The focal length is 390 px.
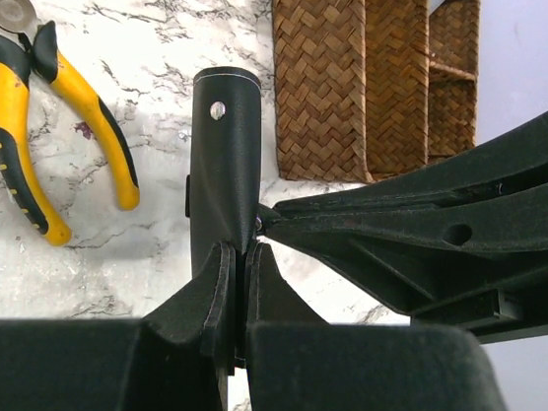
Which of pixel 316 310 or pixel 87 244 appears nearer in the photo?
pixel 87 244

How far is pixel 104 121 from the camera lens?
18.9 centimetres

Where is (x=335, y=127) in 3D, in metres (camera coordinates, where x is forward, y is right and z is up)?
(0.270, 0.043, 0.054)

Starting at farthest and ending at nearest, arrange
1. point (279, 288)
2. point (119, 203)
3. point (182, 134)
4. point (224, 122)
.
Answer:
point (182, 134), point (119, 203), point (224, 122), point (279, 288)

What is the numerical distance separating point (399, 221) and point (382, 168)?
9.01 inches

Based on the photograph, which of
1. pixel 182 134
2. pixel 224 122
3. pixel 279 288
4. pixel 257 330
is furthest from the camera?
pixel 182 134

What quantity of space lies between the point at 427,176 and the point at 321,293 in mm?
245

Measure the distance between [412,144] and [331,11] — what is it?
0.468 ft

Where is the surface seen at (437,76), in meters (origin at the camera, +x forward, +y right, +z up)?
(0.410, 0.173, 0.137)

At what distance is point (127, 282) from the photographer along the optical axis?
0.729 feet

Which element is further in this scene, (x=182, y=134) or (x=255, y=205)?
(x=182, y=134)

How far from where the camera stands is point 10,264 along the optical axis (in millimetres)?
176

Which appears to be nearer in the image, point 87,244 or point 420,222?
point 420,222

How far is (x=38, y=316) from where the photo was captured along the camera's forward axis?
18.7 centimetres

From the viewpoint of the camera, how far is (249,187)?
137 mm

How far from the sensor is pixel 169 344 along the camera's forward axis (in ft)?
0.142

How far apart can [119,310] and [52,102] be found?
11.9cm

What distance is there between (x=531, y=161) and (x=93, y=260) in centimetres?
20.3

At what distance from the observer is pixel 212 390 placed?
0.060 meters

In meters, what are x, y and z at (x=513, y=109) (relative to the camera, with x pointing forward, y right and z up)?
(0.606, 0.372, 0.149)

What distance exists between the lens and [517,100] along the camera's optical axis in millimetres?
601

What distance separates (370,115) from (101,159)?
25.3cm

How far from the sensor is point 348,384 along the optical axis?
0.031 metres
